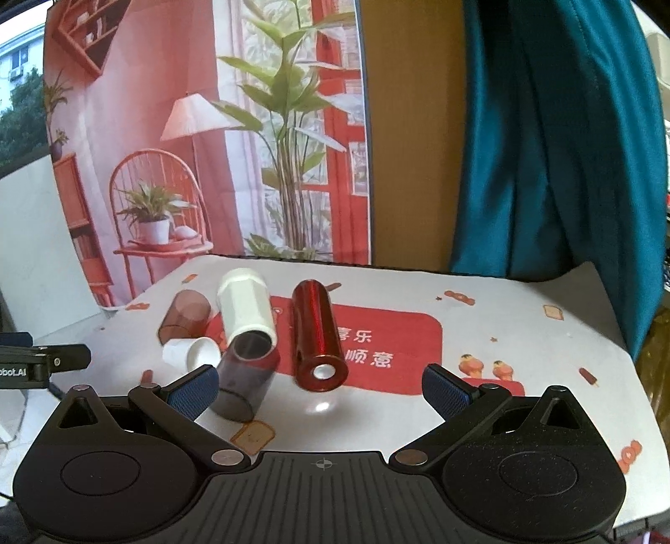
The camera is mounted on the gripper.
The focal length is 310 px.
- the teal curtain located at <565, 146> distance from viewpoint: 32.4 cm
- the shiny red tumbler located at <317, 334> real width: 6.4 cm
